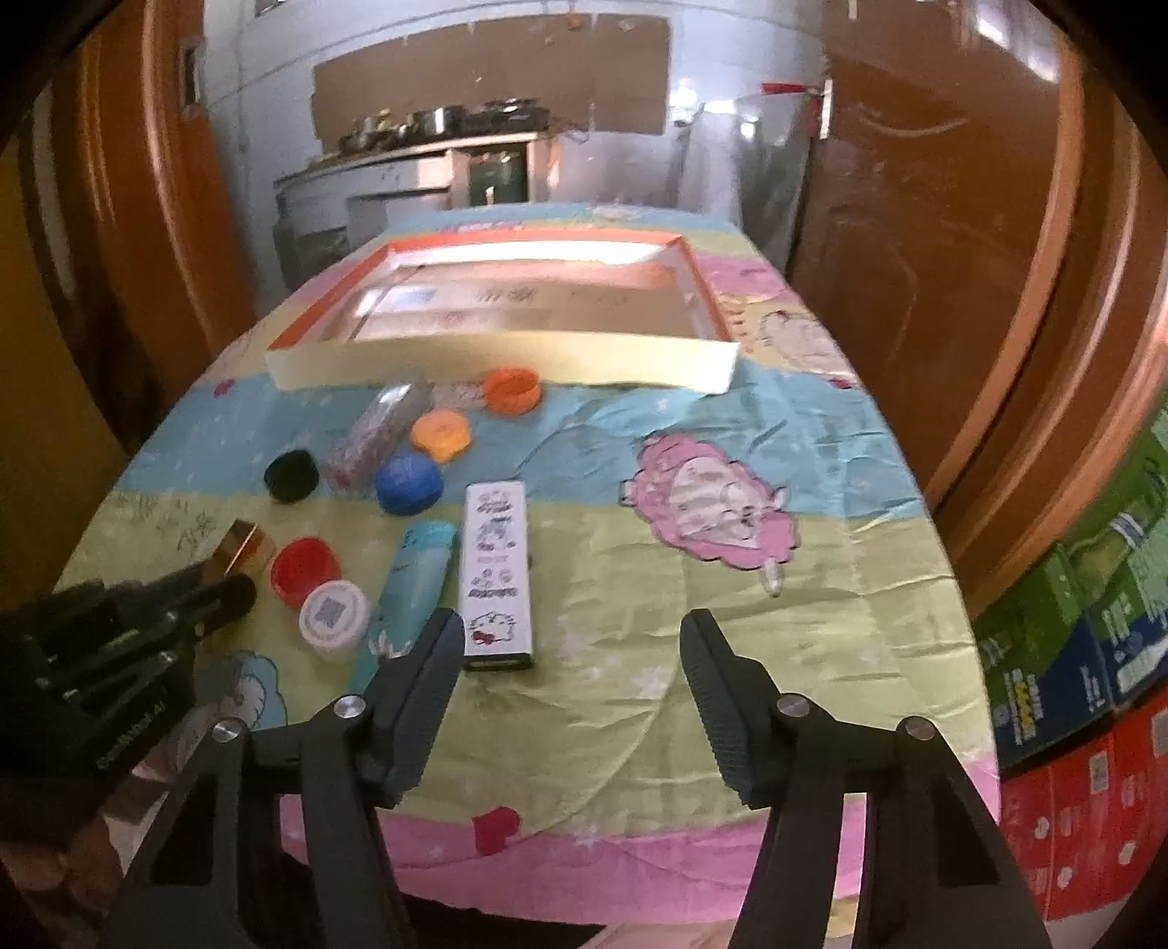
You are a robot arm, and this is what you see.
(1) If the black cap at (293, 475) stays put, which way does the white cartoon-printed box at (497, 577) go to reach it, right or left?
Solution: Left.
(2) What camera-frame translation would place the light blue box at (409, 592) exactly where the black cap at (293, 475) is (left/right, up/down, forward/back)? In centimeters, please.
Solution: Left 8.2 centimeters, up 4.5 centimeters, forward 4.2 centimeters.
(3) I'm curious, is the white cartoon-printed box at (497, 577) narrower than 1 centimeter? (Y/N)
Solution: N.
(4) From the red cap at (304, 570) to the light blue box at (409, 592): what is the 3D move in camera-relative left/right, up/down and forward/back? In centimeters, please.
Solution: Right 5.1 centimeters, down 0.4 centimeters, back 0.6 centimeters.
